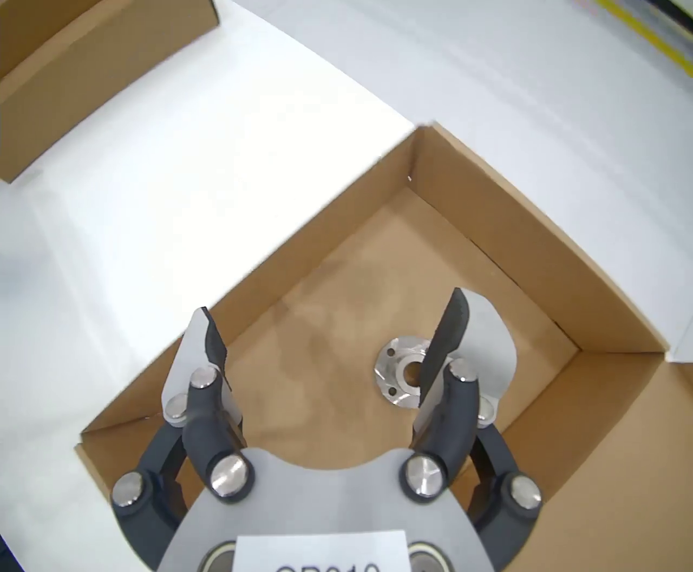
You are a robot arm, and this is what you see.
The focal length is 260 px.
the open cardboard box @ (x=541, y=233) z distance from camera (cm)	16
camera depth of the round metal flange @ (x=397, y=374) (cm)	19
which nearer the point at (x=557, y=556) vs the point at (x=71, y=379)	point at (x=557, y=556)
the point at (x=471, y=214) depth (cm)	19
farther one between the point at (x=234, y=83) and the point at (x=346, y=384)	point at (x=234, y=83)
depth at the point at (x=452, y=269) (cm)	21
3D distance between the point at (x=346, y=384) and the point at (x=471, y=214) (cm)	16
